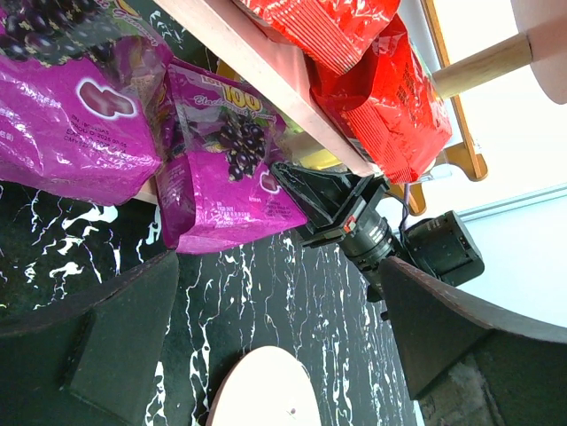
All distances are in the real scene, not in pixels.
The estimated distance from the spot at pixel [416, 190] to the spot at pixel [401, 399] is 47 cm.
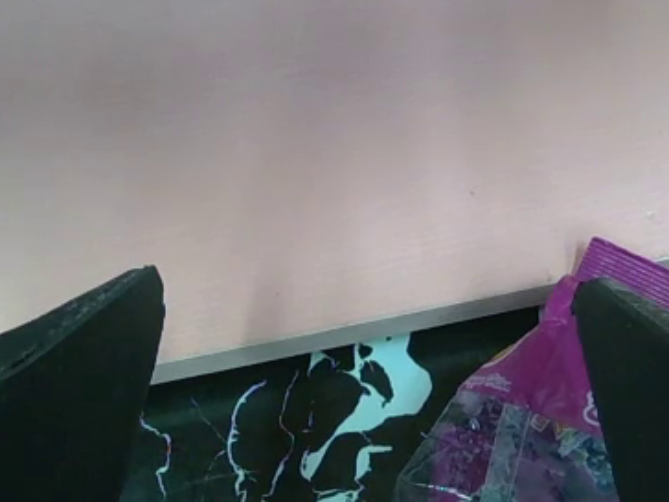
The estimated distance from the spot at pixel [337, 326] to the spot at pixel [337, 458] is 4 cm.
